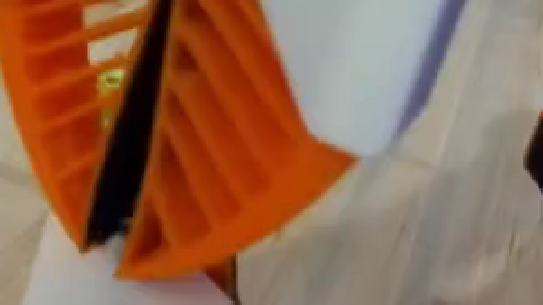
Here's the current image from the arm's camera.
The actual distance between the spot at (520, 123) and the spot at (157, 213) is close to 0.428 m.
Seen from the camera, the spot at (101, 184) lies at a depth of 0.146 m.
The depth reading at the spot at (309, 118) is 0.113 m.
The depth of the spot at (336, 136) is 0.113 m.
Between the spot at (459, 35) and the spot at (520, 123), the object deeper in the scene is the spot at (459, 35).
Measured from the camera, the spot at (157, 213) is 0.143 m away.
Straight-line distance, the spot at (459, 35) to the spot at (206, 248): 0.518 m.
